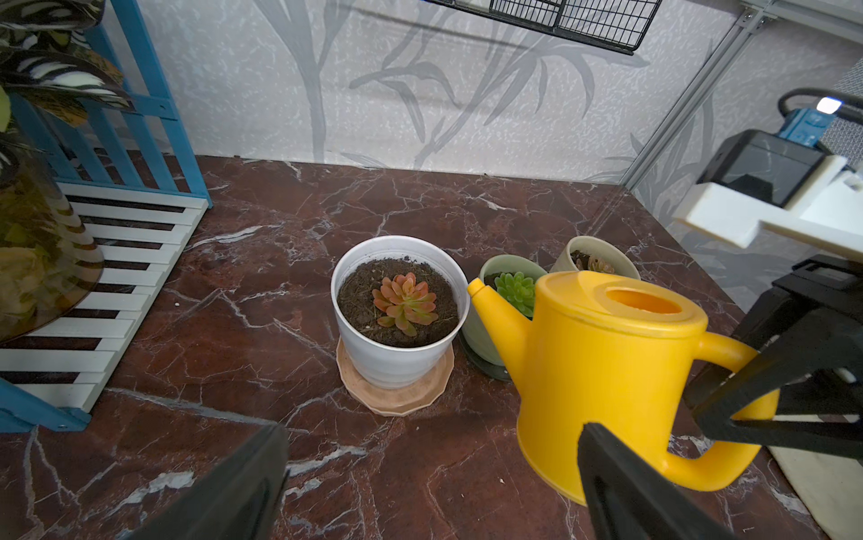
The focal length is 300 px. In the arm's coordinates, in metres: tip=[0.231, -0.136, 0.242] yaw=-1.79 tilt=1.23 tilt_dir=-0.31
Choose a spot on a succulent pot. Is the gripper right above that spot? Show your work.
Succulent pot: at (397, 355)
Where the gripper would land: (369, 522)
Error right in the picture ≈ 0.001 m
Error up in the picture ≈ 0.089 m
Picture right, in the arm's axes = (cos(yaw), sin(yaw)) = (cos(-1.79), sin(-1.79)) = (-0.217, -0.976)
Picture up, in the arm's axes = (-sin(yaw), cos(yaw)) = (0.976, -0.217)
Move = error right × picture right + error up × picture up = 0.001 × (-0.217, -0.976) + 0.089 × (0.976, -0.217) = (0.087, -0.020) m
Goal = tip + move = (0.231, -0.136) + (0.087, -0.020) = (0.318, -0.156) m
Length of the move = √(0.087² + (-0.020)²) = 0.089 m
Lined up (within 0.02 m)? 0.089 ≥ 0.02, so no
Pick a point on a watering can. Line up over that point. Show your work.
Watering can: at (602, 365)
Where the gripper would land: (369, 522)
Error right in the picture ≈ 0.108 m
Error up in the picture ≈ 0.051 m
Picture right, in the arm's axes = (cos(yaw), sin(yaw)) = (cos(-1.79), sin(-1.79)) = (-0.217, -0.976)
Picture up, in the arm's axes = (-sin(yaw), cos(yaw)) = (0.976, -0.217)
Move = error right × picture right + error up × picture up = 0.108 × (-0.217, -0.976) + 0.051 × (0.976, -0.217) = (0.026, -0.116) m
Goal = tip + move = (0.231, -0.136) + (0.026, -0.116) = (0.257, -0.252) m
Length of the move = √(0.026² + (-0.116)²) = 0.119 m
Already lined up (within 0.02 m)? 0.119 ≥ 0.02, so no
